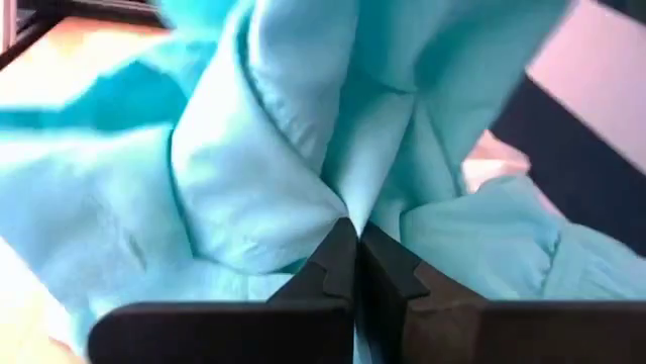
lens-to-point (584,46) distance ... 22.6cm
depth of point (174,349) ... 3.4cm
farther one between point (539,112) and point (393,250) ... point (539,112)
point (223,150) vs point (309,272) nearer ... point (309,272)
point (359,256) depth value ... 8.5cm
